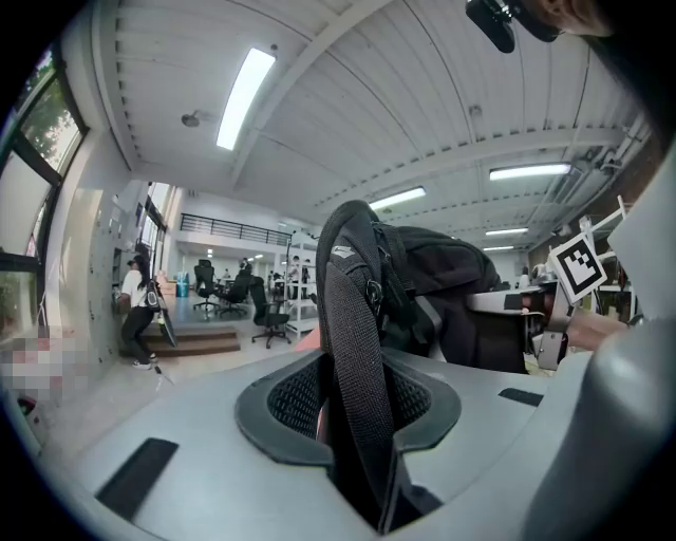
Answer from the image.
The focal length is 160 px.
how far away is the spot at 469,155 from the camera in this shot
Measure in m.
Answer:
1.47 metres
Could you check which is nearer to the camera, the spot at 252,348 or the spot at 209,358?
Answer:
the spot at 209,358
Along the viewing direction, how far away is the spot at 326,192? Measure in m.
Answer:
3.03 metres
